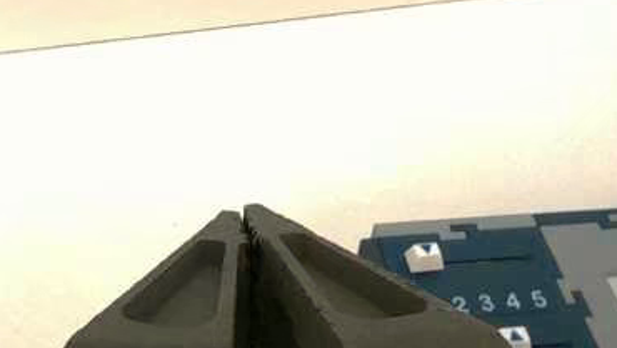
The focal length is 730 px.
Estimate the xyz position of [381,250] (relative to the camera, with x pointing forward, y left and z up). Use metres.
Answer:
(0.444, -0.041, -0.045)

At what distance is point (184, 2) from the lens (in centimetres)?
67.7

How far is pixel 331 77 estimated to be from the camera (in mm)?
675

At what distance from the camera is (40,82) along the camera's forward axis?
641 millimetres

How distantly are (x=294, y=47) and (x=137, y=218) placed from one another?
0.818 feet

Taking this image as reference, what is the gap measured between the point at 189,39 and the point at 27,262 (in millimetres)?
286

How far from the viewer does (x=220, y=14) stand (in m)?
0.700

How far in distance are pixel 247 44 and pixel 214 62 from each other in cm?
4.2

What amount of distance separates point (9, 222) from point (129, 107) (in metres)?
0.153

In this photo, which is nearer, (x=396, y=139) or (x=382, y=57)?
(x=396, y=139)

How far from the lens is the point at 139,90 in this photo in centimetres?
64.4

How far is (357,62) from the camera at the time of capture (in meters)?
0.693

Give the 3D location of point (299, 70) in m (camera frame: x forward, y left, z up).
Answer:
(0.679, 0.010, 0.097)

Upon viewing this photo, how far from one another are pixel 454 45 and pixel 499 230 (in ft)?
0.996

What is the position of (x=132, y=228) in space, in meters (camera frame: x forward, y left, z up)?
(0.542, 0.134, -0.042)

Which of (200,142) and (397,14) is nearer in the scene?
(200,142)

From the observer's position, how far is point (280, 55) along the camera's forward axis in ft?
2.272

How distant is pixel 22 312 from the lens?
0.486 meters

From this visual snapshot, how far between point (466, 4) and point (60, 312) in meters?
0.512

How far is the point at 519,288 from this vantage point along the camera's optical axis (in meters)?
0.436
